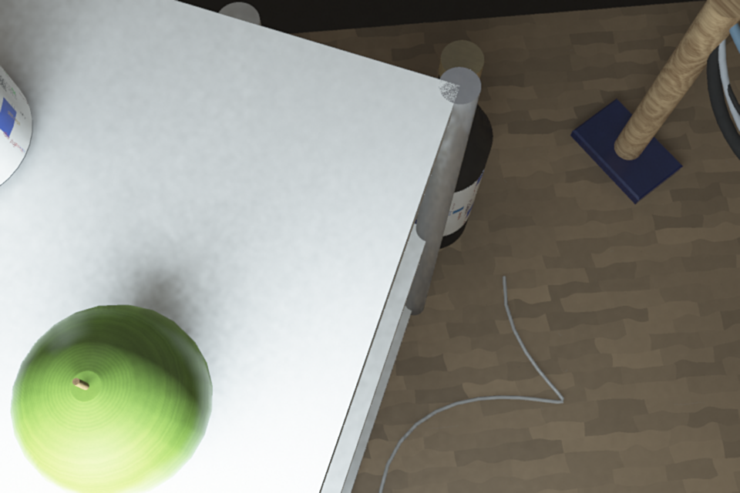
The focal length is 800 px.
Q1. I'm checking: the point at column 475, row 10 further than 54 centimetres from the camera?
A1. yes

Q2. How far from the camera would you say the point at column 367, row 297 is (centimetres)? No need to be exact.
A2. 37 centimetres

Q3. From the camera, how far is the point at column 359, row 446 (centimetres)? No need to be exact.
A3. 75 centimetres

